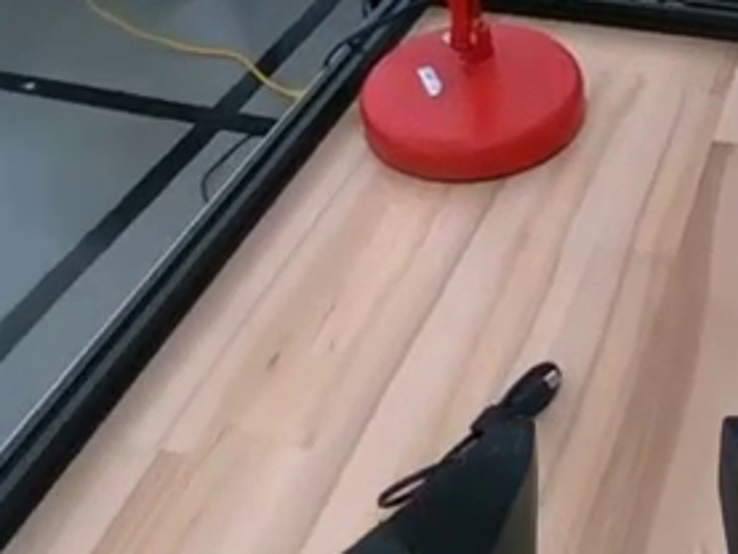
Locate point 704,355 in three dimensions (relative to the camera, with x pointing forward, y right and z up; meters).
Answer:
(0.406, 0.166, -0.039)

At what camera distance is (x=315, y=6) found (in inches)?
99.95

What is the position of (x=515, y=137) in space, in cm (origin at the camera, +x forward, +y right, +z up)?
(52.2, 9.0, 8.5)

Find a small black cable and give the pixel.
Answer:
(534, 390)

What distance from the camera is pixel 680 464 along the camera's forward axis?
1.210ft

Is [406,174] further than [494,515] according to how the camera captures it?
Yes

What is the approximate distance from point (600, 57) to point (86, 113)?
6.335 feet

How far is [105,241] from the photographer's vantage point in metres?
1.965

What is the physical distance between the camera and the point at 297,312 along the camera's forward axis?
488 millimetres

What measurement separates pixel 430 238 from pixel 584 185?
0.326 feet

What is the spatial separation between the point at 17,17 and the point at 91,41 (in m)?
0.308

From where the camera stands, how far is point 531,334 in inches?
17.35

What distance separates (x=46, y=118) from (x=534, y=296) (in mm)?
2110

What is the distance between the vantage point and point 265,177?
1.817ft

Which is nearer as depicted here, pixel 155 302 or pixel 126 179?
pixel 155 302

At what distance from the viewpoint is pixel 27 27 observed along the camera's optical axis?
8.820ft

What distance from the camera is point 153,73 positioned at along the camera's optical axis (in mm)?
2412

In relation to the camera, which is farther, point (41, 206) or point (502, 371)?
point (41, 206)
